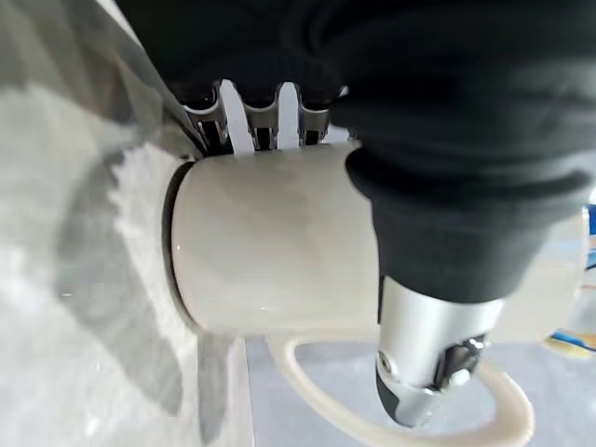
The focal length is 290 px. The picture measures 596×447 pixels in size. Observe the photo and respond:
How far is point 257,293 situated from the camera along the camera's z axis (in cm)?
11.1

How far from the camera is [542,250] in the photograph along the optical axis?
0.340ft

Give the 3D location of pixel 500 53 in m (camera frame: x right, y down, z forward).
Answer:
(0.027, -0.025, 0.040)

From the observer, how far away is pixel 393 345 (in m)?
0.081

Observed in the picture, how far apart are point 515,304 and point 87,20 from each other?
0.155 meters

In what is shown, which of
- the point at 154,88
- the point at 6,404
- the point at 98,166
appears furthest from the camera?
the point at 154,88

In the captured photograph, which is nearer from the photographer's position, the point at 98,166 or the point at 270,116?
the point at 98,166

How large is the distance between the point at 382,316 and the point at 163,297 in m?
0.075

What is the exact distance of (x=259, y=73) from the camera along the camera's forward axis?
0.079m

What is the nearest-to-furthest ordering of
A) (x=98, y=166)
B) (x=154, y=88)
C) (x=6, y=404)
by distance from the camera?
(x=6, y=404) → (x=98, y=166) → (x=154, y=88)

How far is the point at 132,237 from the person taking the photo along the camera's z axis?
8.6 cm

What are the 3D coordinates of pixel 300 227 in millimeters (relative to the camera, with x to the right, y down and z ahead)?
(-1, -5, 110)

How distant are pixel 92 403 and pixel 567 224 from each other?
0.138 meters

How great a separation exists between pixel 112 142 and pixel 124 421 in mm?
75

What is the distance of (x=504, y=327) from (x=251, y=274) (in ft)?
0.316

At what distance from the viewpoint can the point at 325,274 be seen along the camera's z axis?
108 millimetres

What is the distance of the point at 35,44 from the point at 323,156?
0.087 m

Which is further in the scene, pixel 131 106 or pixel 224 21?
pixel 131 106

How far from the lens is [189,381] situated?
117 millimetres

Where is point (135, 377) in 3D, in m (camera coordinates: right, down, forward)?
(-0.048, 0.039, 0.084)

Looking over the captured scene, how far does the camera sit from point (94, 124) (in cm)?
7.3

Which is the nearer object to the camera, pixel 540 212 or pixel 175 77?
pixel 540 212

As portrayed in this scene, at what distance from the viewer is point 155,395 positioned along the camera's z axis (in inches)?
3.70
